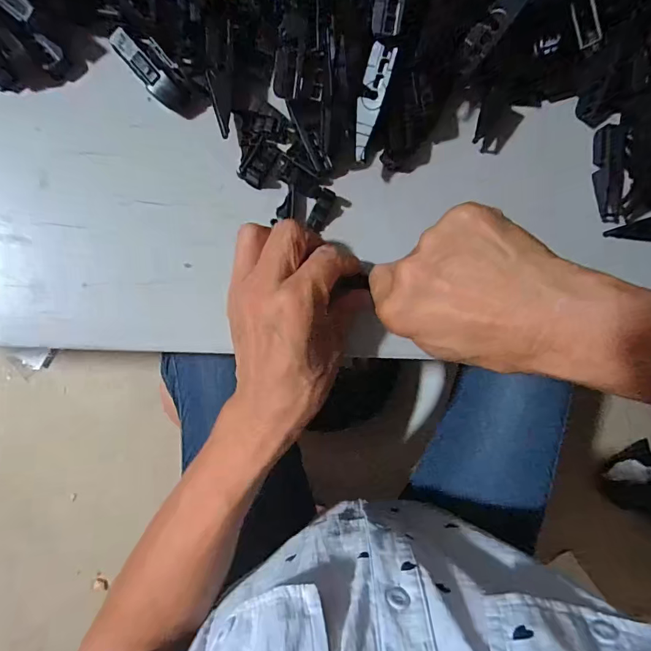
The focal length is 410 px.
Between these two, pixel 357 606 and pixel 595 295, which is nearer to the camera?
pixel 595 295

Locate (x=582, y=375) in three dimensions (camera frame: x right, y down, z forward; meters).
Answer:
(0.118, 0.023, 0.190)

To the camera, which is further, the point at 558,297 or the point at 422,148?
the point at 422,148

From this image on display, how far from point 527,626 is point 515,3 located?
33.0 cm

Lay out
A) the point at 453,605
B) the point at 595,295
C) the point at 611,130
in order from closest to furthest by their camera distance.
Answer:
the point at 595,295 → the point at 453,605 → the point at 611,130

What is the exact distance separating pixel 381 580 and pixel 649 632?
0.447 ft

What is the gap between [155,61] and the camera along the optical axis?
0.25m

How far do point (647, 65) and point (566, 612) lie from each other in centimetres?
34.2

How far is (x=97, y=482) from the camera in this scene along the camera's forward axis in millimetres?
791

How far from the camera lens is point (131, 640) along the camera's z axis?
257mm

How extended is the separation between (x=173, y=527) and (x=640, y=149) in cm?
41.5

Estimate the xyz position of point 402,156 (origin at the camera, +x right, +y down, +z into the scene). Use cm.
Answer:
(5.2, -11.4, 27.8)

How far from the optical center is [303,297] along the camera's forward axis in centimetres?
21.6

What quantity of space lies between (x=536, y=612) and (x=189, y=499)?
0.666 feet

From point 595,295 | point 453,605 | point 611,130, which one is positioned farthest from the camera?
point 611,130

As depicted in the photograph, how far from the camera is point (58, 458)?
76.6 centimetres

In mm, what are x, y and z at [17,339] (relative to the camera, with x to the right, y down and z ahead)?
(-201, 9, 270)

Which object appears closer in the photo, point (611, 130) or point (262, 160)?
point (262, 160)

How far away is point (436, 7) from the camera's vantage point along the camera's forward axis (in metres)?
0.23

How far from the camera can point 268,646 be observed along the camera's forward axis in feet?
0.65

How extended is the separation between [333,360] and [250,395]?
5.3cm

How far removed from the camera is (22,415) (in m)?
0.77

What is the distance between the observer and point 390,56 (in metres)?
0.24
